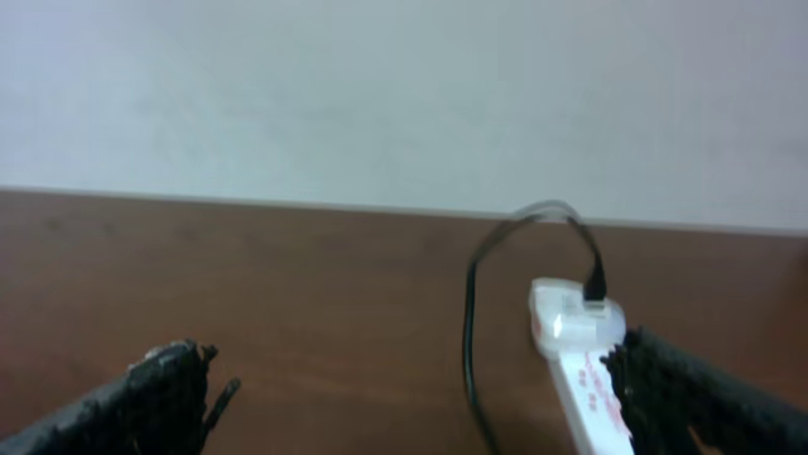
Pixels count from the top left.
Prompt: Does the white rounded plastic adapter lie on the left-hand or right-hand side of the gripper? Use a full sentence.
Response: With respect to the fingers, the white rounded plastic adapter is located on the right.

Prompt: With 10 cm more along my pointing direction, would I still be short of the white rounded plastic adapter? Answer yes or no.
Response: yes

